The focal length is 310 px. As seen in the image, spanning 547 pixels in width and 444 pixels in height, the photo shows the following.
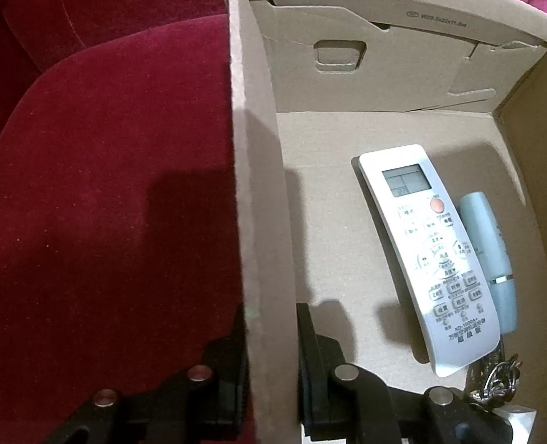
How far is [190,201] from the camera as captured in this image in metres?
0.184

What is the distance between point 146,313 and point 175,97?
161mm

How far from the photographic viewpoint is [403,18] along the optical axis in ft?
0.421

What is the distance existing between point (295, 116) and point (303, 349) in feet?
0.521

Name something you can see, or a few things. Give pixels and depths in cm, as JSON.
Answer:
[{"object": "remote", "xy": [430, 254], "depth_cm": 14.9}]

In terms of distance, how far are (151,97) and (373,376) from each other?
0.240 m

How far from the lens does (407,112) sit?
20.4cm

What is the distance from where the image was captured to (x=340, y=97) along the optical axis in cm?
19.0

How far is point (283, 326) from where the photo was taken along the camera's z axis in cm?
7.3

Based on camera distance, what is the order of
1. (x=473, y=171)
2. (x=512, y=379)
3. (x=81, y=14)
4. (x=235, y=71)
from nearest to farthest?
(x=235, y=71), (x=512, y=379), (x=473, y=171), (x=81, y=14)

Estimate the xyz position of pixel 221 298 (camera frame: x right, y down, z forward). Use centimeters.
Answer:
(-2.8, 4.1, 16.1)

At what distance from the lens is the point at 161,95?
22.1 centimetres

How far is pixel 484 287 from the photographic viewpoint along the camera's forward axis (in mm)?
139

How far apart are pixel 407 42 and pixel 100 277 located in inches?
9.08

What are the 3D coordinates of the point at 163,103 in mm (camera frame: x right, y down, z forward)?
(-84, -93, 217)

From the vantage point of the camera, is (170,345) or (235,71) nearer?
(235,71)

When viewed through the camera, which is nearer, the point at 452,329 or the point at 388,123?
the point at 452,329

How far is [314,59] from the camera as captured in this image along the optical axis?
0.524ft
